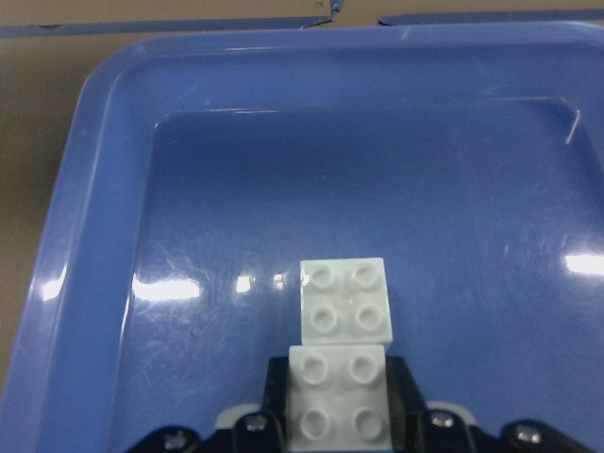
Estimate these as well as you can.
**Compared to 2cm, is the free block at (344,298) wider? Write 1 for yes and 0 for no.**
1

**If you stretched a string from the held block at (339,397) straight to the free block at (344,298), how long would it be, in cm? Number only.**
3.5

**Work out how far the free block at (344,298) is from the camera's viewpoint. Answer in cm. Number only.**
16.0

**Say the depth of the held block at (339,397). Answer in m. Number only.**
0.141

